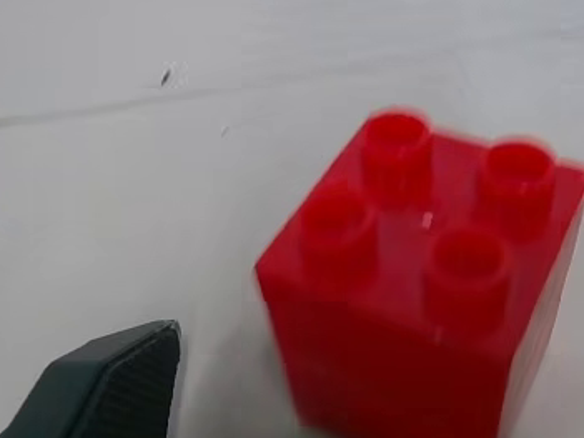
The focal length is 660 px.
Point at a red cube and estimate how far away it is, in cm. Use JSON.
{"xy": [411, 278], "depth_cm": 7.2}
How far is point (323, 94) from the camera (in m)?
0.145
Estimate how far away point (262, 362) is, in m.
0.103
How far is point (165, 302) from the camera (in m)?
0.112
